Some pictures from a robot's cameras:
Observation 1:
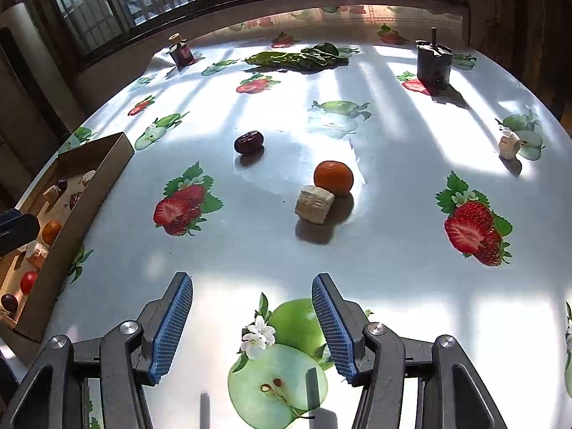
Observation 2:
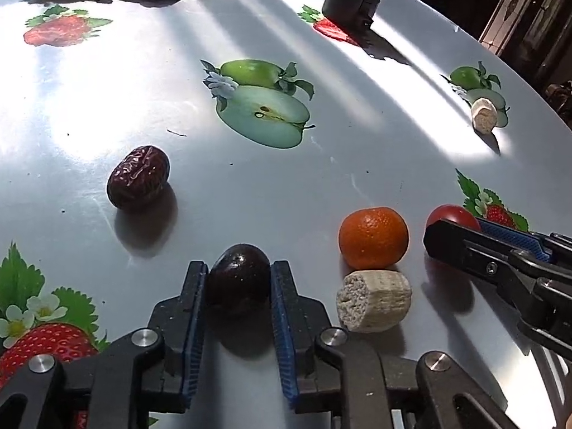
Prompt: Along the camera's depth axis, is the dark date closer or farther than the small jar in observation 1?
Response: Closer.

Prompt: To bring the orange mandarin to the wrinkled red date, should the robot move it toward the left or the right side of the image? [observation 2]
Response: Left.

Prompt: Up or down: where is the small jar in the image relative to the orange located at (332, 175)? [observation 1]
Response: Up.

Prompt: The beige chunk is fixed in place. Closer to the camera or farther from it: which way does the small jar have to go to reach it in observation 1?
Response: Closer.

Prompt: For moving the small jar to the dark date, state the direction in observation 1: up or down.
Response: Down.

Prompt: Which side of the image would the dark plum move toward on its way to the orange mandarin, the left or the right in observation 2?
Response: Right.

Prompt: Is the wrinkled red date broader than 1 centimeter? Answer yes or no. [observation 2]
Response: Yes.

